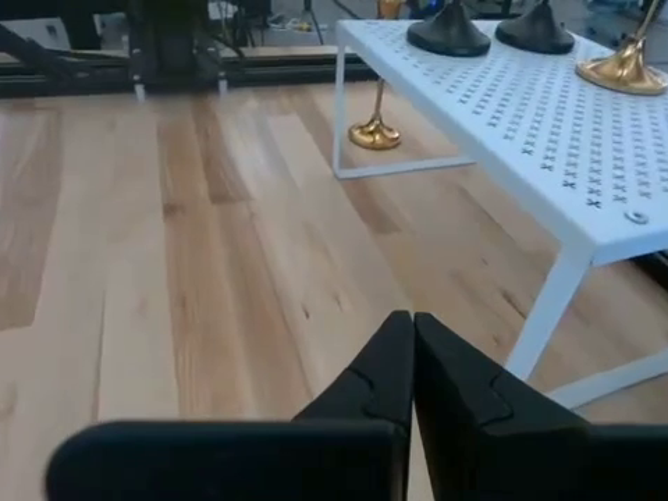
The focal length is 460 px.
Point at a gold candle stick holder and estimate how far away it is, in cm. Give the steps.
Location: (617, 71)
Edge pixels: (625, 45), (664, 92)
Size in pixels = √((664 - 625)² + (92 - 45)²) = 61 px
Physical size ≈ 4.4 cm
Depth = focal length × physical size / size in pixels = 460 × 4.4 / 61 = 33.2 cm
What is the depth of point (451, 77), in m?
0.310
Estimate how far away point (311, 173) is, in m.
0.490
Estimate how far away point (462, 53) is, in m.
0.345
